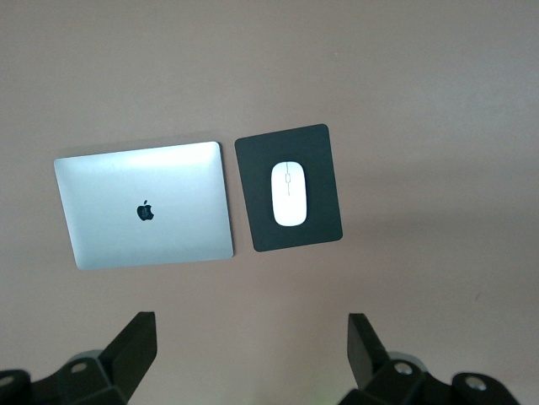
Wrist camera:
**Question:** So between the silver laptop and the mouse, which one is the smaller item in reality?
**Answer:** The mouse.

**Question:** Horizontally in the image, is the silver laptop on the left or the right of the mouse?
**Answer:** Left.

